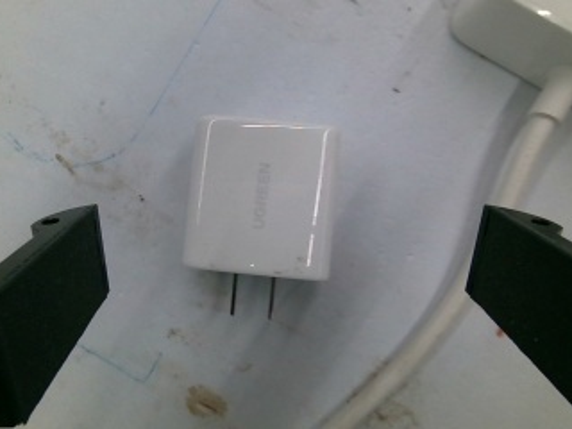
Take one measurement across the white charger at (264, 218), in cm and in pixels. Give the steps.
True size ≈ 4.6 cm
Edge pixels: (188, 211), (332, 225)
Size in the image = sqrt((332 - 188)^2 + (225 - 211)^2) = 145 px
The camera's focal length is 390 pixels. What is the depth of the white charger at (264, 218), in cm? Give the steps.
Distance = focal length * true size / size in the image = 390 * 4.6 / 145 = 12.4 cm
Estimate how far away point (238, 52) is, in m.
0.150
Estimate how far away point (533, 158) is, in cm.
13.1
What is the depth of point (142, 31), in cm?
15.1
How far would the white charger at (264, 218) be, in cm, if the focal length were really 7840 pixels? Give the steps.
Distance = focal length * true size / size in the image = 7840 * 4.6 / 145 = 248.7 cm
